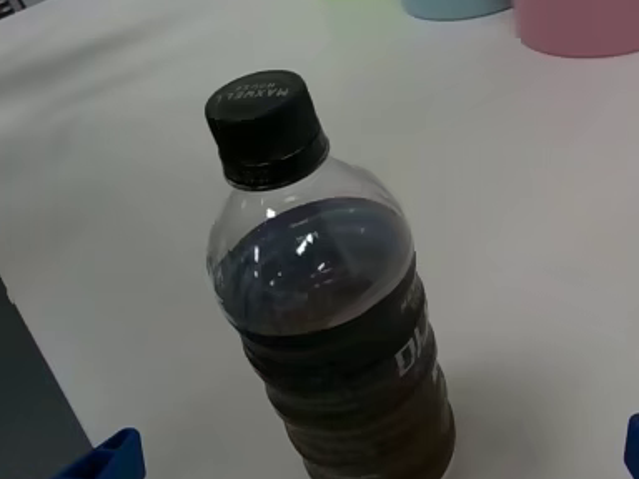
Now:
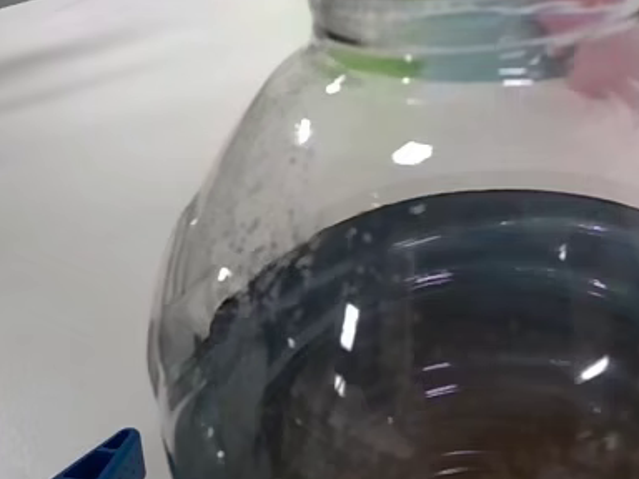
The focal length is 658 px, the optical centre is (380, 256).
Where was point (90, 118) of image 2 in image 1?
[150, 102]
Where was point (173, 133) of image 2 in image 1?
hidden
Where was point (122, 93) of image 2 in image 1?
[171, 78]
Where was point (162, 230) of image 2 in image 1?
[210, 191]
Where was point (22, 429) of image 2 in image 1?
[139, 321]
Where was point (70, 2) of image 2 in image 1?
out of view
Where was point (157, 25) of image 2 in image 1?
[192, 8]
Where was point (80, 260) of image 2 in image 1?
[158, 215]
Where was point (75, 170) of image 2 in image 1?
[145, 147]
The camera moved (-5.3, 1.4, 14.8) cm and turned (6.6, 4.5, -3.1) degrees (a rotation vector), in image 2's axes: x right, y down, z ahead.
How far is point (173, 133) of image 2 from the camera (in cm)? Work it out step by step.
Same point in image 1: hidden, so can't triangulate
Depth by eye ≈ 45.3 cm
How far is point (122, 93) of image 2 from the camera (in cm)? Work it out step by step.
Same point in image 1: (171, 78)
Lens distortion: small
Corrected for the turn = (171, 78) rotated by (-6.6, -4.5, 3.1) degrees = (127, 141)
Disparity in y = 141 - 93 = 48 px
Pixels from centre = 141 - 256 = -115 px
Depth = (focal length · move down - pixels from centre · move ahead) / disparity = (658 · 1.4 - (-115) · 14.8) / 48 = (921.2 - (-1702)) / 48 = 2623.2 / 48 = 54.6 cm
